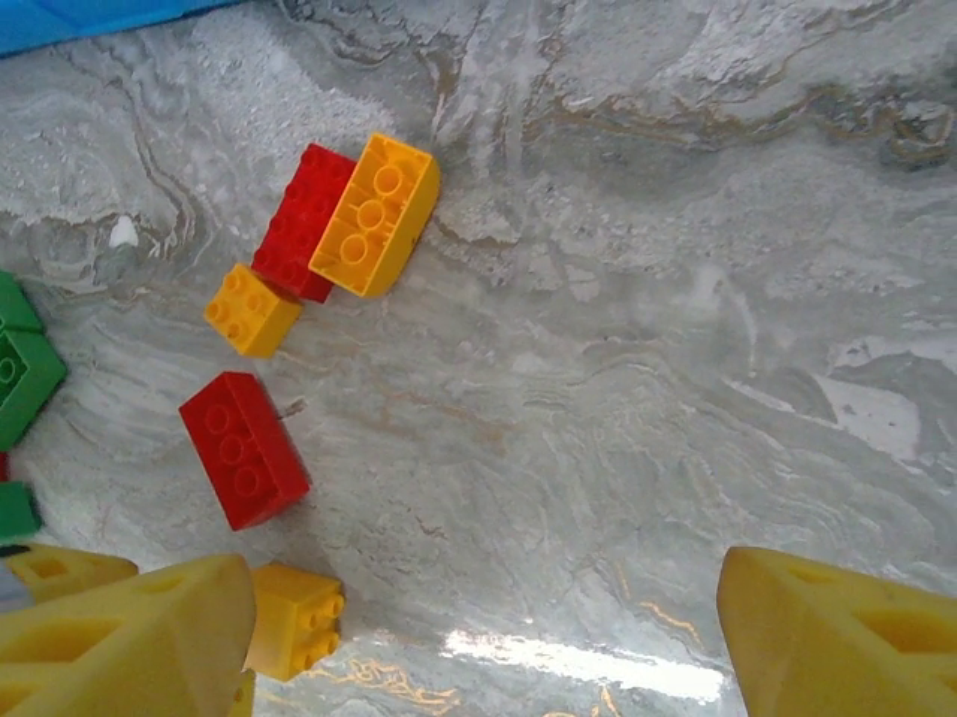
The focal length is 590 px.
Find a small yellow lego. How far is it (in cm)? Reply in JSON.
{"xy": [247, 312], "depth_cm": 26.3}
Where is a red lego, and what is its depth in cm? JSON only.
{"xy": [247, 454], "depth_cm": 25.4}
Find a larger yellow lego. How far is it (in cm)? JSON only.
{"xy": [386, 202], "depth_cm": 24.5}
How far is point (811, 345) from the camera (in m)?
0.203
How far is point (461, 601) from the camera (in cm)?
23.8
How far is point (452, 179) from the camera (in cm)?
25.5
